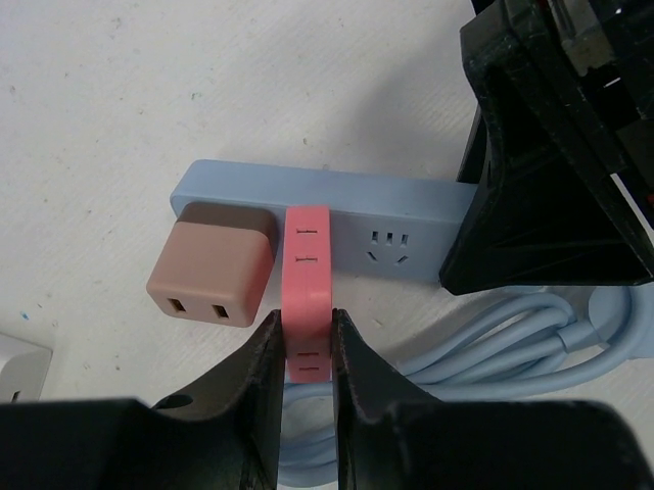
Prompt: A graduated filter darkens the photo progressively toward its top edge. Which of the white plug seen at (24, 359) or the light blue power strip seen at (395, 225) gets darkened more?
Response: the light blue power strip

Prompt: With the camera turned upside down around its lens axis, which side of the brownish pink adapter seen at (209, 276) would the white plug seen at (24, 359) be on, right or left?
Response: right

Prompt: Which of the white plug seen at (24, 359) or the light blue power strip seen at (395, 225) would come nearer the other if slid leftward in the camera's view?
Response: the light blue power strip

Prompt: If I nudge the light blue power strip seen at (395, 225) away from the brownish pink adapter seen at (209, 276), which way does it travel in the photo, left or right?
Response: right

